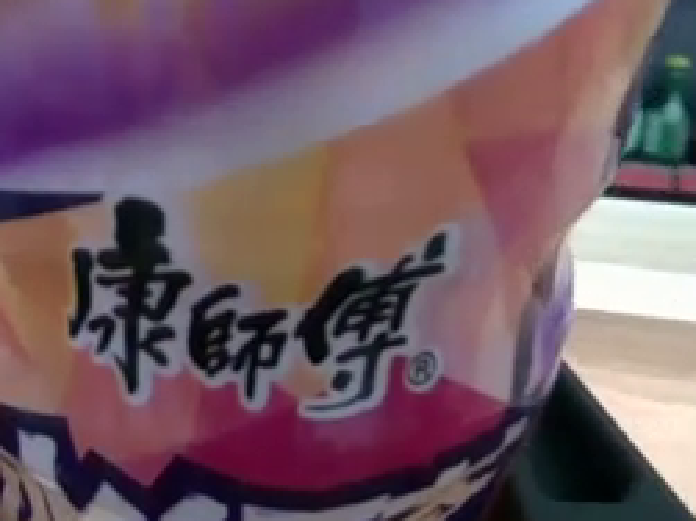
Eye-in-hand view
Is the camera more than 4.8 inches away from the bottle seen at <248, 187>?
no
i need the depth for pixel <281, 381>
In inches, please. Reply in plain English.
Depth: 2.6 inches.
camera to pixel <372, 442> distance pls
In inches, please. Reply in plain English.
Roughly 2.9 inches.
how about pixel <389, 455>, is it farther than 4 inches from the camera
no
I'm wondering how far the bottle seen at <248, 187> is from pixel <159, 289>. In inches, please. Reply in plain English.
I'd say 0.4 inches.
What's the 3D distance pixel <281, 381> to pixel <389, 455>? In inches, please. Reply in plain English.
~0.5 inches
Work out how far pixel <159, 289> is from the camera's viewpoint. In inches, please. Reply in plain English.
Roughly 2.4 inches.
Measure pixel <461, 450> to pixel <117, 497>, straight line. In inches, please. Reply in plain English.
Straight line: 1.1 inches.
